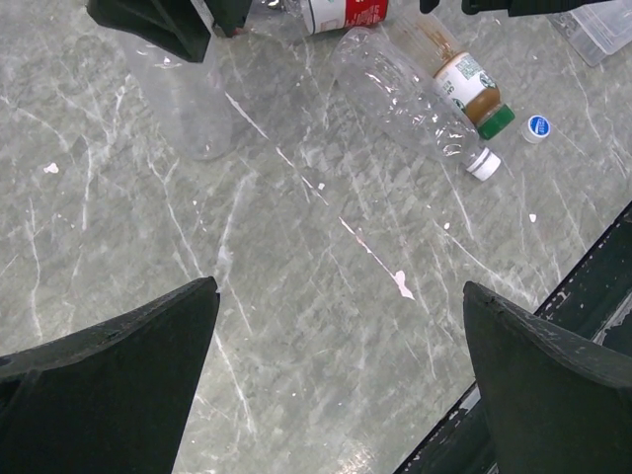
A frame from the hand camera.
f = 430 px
Query: In this frame, does nudging the gripper right put more distance between it and the green cap at 501,118?
Result: No.
Query: Is the white cap at 487,163 to the right or left of the gripper in the image?
Result: Right.
